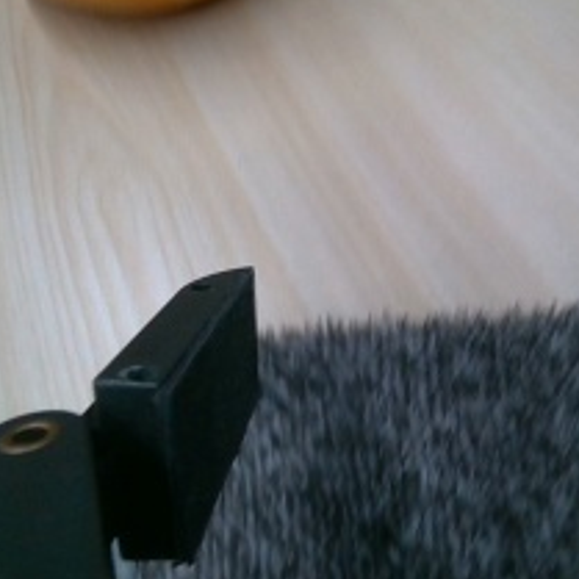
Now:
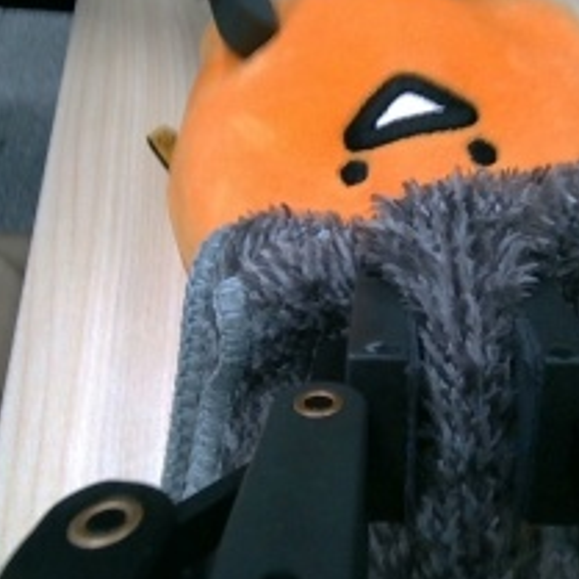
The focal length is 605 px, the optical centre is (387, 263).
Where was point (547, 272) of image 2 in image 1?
out of view
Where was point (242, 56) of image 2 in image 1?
out of view
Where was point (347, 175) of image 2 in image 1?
out of view
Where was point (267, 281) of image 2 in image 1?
out of view
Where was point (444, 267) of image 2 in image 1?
out of view
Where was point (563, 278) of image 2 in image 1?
out of view
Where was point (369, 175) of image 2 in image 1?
out of view
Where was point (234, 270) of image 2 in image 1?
out of view
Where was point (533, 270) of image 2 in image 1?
out of view
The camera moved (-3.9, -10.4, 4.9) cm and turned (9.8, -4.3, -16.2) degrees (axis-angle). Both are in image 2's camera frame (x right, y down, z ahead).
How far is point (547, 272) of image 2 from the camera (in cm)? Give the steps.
In image 1: out of view, so can't triangulate
Depth ~ 8.6 cm
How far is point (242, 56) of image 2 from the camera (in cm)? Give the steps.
In image 1: out of view, so can't triangulate
Depth ~ 15.2 cm
